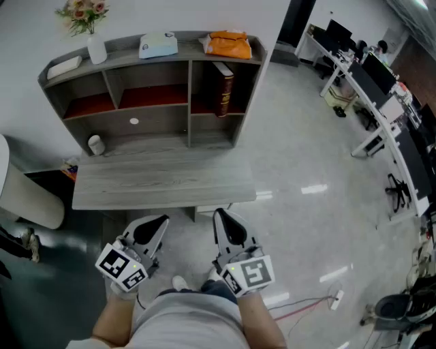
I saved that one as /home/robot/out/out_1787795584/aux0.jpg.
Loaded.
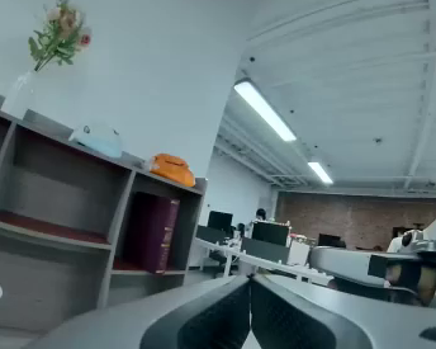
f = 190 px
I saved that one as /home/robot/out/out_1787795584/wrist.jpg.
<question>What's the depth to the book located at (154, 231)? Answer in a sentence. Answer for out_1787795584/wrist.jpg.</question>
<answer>The estimated depth of the book located at (154, 231) from the camera is 55.5 cm.</answer>
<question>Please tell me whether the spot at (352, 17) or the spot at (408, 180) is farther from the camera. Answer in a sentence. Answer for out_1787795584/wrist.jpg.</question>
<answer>Between the spot at (352, 17) and the spot at (408, 180), the one lying at greater depth is the spot at (408, 180).</answer>
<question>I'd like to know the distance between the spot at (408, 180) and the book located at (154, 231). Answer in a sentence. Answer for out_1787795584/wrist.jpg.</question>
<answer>The direct distance between the spot at (408, 180) and the book located at (154, 231) works out to 514.4 cm.</answer>
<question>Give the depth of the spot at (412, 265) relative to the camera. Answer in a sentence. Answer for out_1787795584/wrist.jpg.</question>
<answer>The camera is separated from the spot at (412, 265) by 10.8 cm.</answer>
